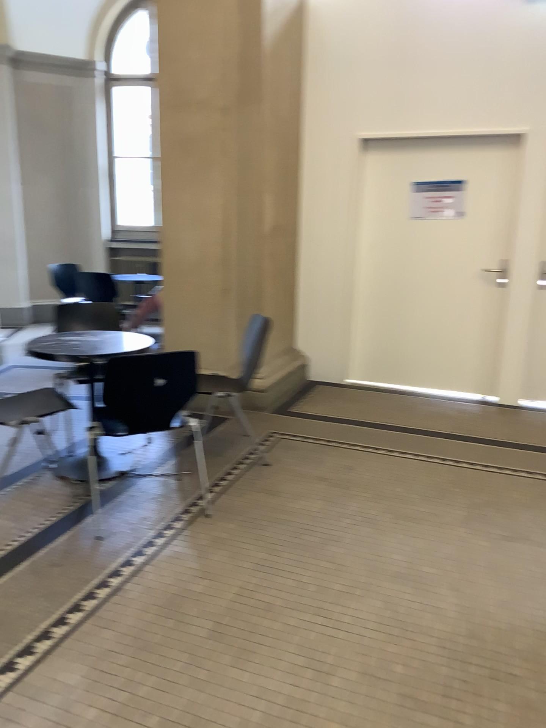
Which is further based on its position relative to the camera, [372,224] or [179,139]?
[372,224]

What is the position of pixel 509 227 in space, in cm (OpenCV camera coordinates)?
(176, -101, 454)

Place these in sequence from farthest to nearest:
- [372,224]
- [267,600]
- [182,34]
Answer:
1. [372,224]
2. [182,34]
3. [267,600]

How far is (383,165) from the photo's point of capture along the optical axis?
4789mm

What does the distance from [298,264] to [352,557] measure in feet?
9.50

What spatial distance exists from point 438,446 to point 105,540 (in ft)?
6.97

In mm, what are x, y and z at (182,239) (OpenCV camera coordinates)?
(-653, -871, 4285)

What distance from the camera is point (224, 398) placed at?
439cm

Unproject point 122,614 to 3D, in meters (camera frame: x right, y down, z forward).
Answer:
(-0.54, 0.89, 2.14)

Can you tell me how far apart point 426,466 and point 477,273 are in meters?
1.92

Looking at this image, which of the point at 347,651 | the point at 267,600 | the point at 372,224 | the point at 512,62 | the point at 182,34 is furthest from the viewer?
the point at 372,224

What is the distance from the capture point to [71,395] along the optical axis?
2834 millimetres

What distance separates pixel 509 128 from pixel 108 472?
11.8 ft

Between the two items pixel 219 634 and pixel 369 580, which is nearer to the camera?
pixel 219 634

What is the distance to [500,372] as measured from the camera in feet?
15.5

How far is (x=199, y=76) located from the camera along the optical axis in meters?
3.94

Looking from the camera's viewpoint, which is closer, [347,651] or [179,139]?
[347,651]

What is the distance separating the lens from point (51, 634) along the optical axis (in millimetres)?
2033

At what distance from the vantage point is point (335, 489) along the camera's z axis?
3174 millimetres

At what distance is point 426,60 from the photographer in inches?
175

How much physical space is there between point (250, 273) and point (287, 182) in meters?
0.72

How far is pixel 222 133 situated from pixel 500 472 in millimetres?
2729

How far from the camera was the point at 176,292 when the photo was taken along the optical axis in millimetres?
4406
